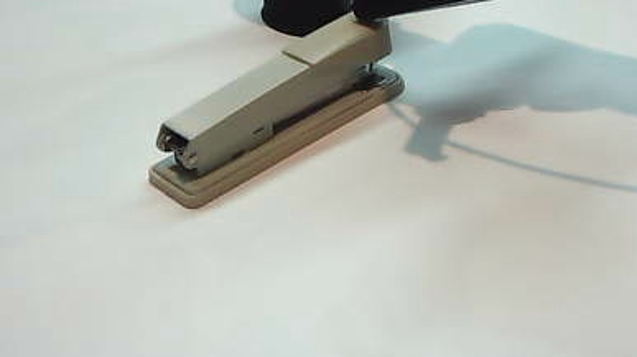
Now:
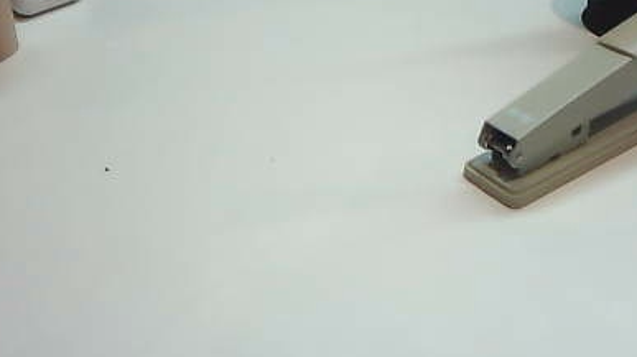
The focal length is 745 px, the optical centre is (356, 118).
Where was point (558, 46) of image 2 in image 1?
[241, 45]
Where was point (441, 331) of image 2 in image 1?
[125, 347]
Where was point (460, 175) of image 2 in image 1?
[145, 182]
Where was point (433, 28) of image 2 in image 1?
[114, 40]
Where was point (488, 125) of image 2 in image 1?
[164, 127]
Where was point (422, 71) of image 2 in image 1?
[102, 85]
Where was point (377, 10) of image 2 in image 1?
[52, 27]
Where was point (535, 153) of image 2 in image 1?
[214, 153]
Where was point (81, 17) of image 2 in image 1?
out of view
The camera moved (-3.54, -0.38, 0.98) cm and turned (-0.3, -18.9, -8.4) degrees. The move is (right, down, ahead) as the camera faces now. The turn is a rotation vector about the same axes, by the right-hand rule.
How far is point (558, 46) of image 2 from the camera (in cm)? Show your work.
In image 1: (241, 45)
Lens distortion: small
With the camera's turn undone = (241, 45) rotated by (0.3, 18.9, 8.4) degrees = (501, 43)
Disparity in x = 501 − 558 = -57 px
Pixels from centre = 501 − 356 = 145 px
Depth = (focal length × move right − pixels from centre × move ahead) ÷ disparity = (745 × (-3.54) − 145 × 0.98) ÷ (-57) = (-2637.3 − 142.1) ÷ (-57) = -2779.4 ÷ (-57) = 48.8 cm
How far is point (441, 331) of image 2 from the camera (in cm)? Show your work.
In image 1: (125, 347)
Lens distortion: small
With the camera's turn undone = (125, 347) rotated by (0.3, 18.9, 8.4) degrees = (348, 314)
Disparity in x = 348 − 441 = -93 px
Pixels from centre = 348 − 356 = -8 px
Depth = (focal length × move right − pixels from centre × move ahead) ÷ disparity = (745 × (-3.54) − (-8) × 0.98) ÷ (-93) = (-2637.3 − (-7.84)) ÷ (-93) = -2629.46 ÷ (-93) = 28.3 cm
